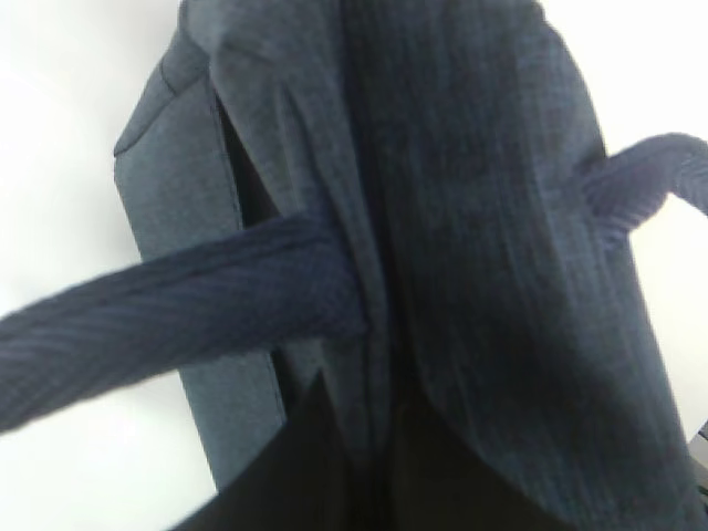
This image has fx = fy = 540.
As far as I can tell, point (678, 344) is 34.6 cm from the camera.
The Euclidean distance from point (99, 110) to point (84, 179) measures 3.3 cm.
Measured from the camera, point (75, 274) is 26.0 cm away.
The z-distance from the camera to point (117, 56) is 25.4 cm.
The segment joining point (124, 32) and point (117, 56) has a length of 1.2 cm.
